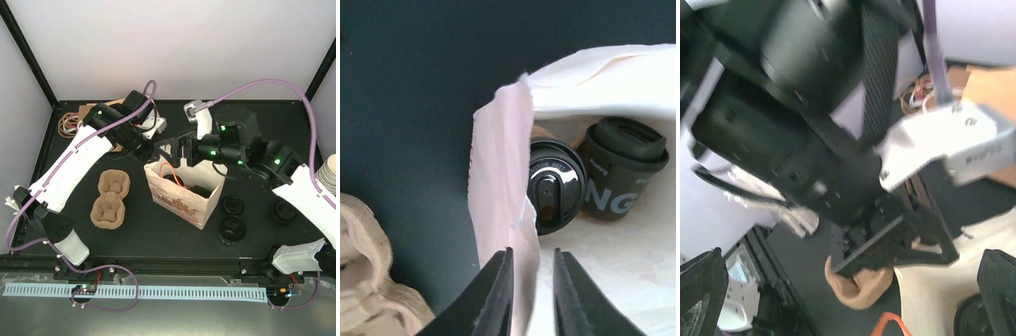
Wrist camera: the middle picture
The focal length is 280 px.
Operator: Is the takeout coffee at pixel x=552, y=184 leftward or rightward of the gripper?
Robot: right
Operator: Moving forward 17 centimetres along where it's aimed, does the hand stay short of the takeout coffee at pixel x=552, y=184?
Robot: nope
